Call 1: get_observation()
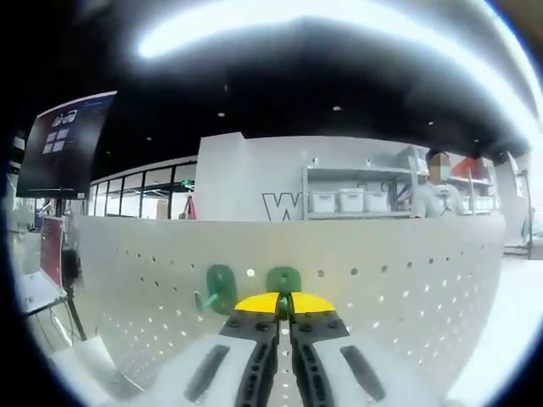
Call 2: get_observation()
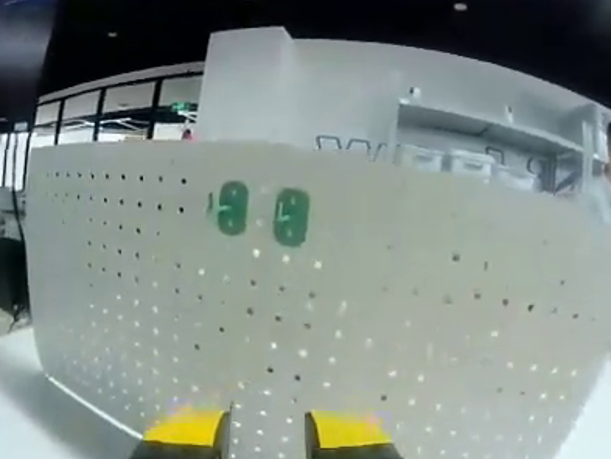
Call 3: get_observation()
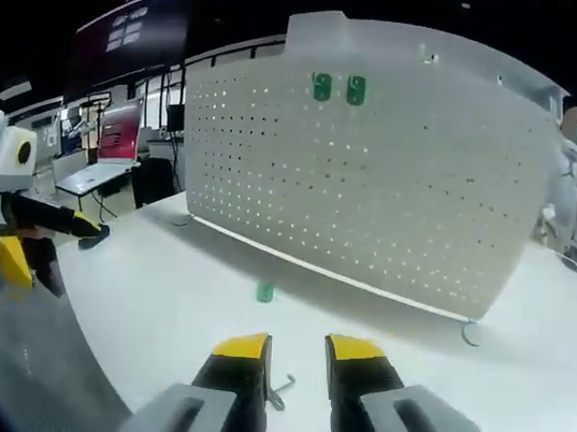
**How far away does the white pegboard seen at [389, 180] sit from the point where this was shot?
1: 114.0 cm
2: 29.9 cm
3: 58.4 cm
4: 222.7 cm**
2

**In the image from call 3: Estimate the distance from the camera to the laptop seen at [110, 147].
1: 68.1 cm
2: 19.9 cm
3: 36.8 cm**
1

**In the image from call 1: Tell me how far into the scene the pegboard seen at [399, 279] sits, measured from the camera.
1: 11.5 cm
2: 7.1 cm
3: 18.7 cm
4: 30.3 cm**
1

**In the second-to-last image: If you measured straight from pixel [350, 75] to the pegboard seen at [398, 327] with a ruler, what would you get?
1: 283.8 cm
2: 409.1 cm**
1

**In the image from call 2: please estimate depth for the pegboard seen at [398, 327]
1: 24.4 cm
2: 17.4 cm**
1

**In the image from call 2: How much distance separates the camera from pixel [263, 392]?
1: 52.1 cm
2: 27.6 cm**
2

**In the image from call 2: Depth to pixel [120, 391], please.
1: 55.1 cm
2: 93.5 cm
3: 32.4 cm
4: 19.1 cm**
3

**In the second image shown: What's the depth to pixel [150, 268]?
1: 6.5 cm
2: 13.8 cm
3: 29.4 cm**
3

